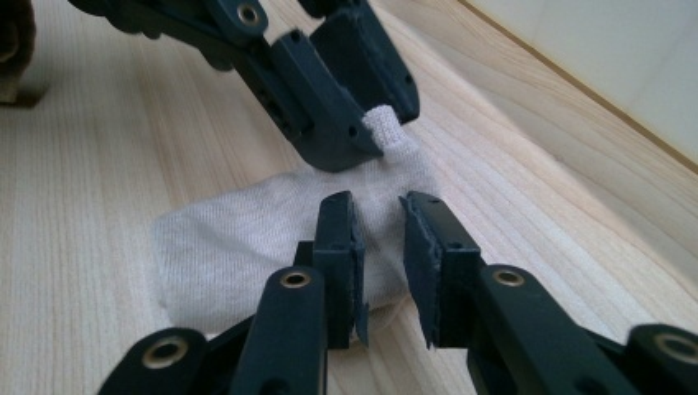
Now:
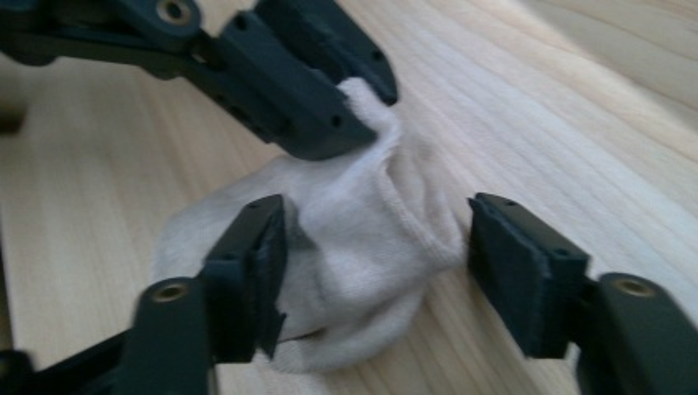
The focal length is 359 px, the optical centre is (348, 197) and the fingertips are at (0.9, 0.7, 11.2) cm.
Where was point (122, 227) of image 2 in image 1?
[99, 217]
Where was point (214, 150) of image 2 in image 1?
[205, 161]
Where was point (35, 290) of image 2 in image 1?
out of view
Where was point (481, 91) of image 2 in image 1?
[442, 147]
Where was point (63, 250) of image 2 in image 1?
[28, 231]
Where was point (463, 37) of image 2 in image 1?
[432, 106]
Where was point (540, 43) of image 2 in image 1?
[490, 120]
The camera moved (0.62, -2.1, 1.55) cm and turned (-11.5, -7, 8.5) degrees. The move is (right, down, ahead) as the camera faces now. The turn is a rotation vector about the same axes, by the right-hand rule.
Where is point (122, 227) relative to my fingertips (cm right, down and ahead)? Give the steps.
Same point in image 1: (99, 217)
Lens distortion: small
Corrected for the turn = (99, 217) rotated by (11.5, 7, -8.5) degrees = (159, 177)
Disparity in y = 177 - 227 = -50 px
Pixels from centre = 177 - 197 = -20 px
Depth = (focal length * move down - pixels from centre * move ahead) / disparity = (359 * (-2.1) - (-20) * 1.55) / (-50) = (-753.9 - (-31)) / (-50) = -722.9 / (-50) = 14.5 cm
Right of the camera = (x - centre x) * depth / focal length = (122 - 348) * 14.5 / 359 = -9.1 cm
Down from the camera = (y - centre y) * depth / focal length = (227 - 197) * 14.5 / 359 = 1.2 cm
From the fingertips = (right, down, depth) - fingertips = (-9.1, 1.2, 14.5) - (0.9, 0.7, 11.2) = (-10.0, 0.5, 3.3) cm
If I closed now, would that point be between the fingertips? no
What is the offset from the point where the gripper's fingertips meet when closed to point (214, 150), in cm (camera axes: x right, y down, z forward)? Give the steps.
Same point in image 1: (205, 161)
Lens distortion: small
Corrected for the turn = (205, 161) rotated by (11.5, 7, -8.5) degrees = (241, 108)
Disparity in y = 108 - 150 = -42 px
Pixels from centre = 108 - 197 = -89 px
Depth = (focal length * move down - pixels from centre * move ahead) / disparity = (359 * (-2.1) - (-89) * 1.55) / (-42) = (-753.9 - (-137.95)) / (-42) = -615.95 / (-42) = 14.7 cm
Right of the camera = (x - centre x) * depth / focal length = (214 - 348) * 14.7 / 359 = -5.5 cm
Down from the camera = (y - centre y) * depth / focal length = (150 - 197) * 14.7 / 359 = -1.9 cm
From the fingertips = (right, down, depth) - fingertips = (-5.5, -1.9, 14.7) - (0.9, 0.7, 11.2) = (-6.4, -2.6, 3.5) cm
If I closed now, would that point be between the fingertips? no
